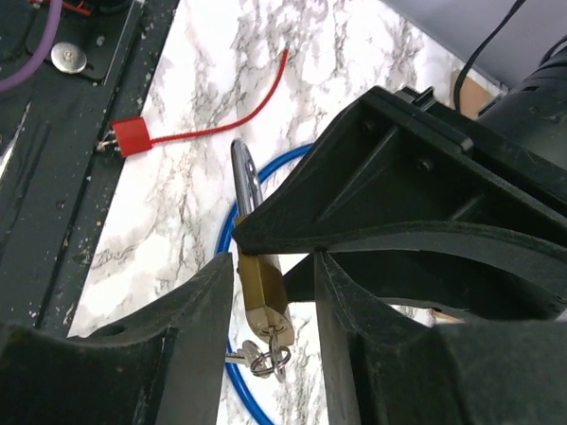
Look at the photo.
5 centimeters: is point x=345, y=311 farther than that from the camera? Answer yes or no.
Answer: Yes
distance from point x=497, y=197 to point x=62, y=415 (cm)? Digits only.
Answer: 12.3
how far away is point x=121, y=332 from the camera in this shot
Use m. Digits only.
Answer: 0.073
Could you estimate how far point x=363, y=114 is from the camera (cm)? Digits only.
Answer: 15.1
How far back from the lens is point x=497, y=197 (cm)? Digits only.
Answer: 11.7
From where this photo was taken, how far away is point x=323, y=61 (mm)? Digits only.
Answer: 522
